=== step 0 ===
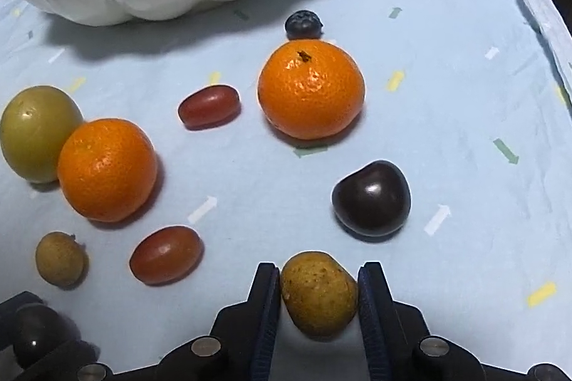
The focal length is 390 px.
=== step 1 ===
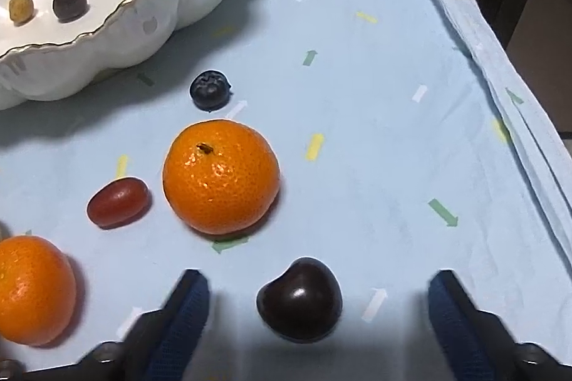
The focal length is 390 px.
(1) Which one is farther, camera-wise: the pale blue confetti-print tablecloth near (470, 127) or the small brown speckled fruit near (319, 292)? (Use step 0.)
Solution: The pale blue confetti-print tablecloth, I'd say.
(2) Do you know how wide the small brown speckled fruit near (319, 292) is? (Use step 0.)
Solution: Something like 2.8cm.
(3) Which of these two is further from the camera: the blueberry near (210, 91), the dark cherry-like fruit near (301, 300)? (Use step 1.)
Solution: The blueberry is further.
